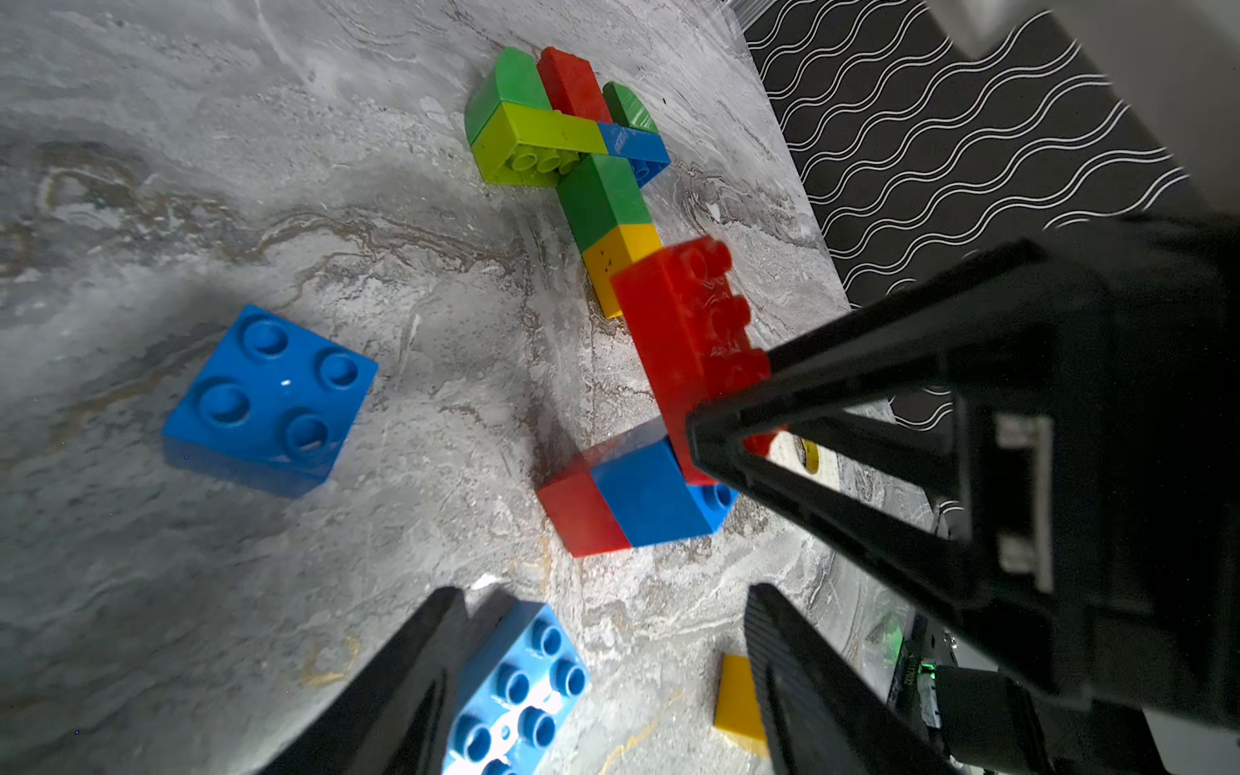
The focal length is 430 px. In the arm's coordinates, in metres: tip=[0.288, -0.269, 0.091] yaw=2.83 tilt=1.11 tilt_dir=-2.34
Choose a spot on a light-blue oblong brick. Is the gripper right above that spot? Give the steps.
Light-blue oblong brick: at (517, 685)
Where the gripper would land: (454, 608)
Error right in the picture ≈ 0.016 m
Error up in the picture ≈ -0.020 m
Picture right, in the arm's axes = (cos(yaw), sin(yaw)) = (cos(2.83), sin(2.83)) = (-0.952, 0.307)
Picture up, in the arm's axes = (-sin(yaw), cos(yaw)) = (-0.307, -0.952)
Move = error right * picture right + error up * picture up = 0.016 * (-0.952, 0.307) + (-0.020) * (-0.307, -0.952) = (-0.009, 0.024) m
New position = tip + move = (0.288, -0.269) + (-0.009, 0.024) = (0.279, -0.245) m
Distance to move = sqrt((-0.009)^2 + 0.024^2) = 0.026 m
Lined up (within 0.02 m)? 0.026 >= 0.02, so no
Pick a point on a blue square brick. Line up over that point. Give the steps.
Blue square brick: at (268, 396)
Where the gripper would land: (454, 608)
Error right in the picture ≈ -0.069 m
Error up in the picture ≈ 0.042 m
Picture right, in the arm's axes = (cos(yaw), sin(yaw)) = (cos(2.83), sin(2.83)) = (-0.952, 0.307)
Picture up, in the arm's axes = (-sin(yaw), cos(yaw)) = (-0.307, -0.952)
Move = error right * picture right + error up * picture up = -0.069 * (-0.952, 0.307) + 0.042 * (-0.307, -0.952) = (0.053, -0.061) m
New position = tip + move = (0.288, -0.269) + (0.053, -0.061) = (0.341, -0.330) m
Distance to move = sqrt(0.053^2 + (-0.061)^2) = 0.081 m
Lined up already (within 0.02 m)? 0.081 >= 0.02, so no
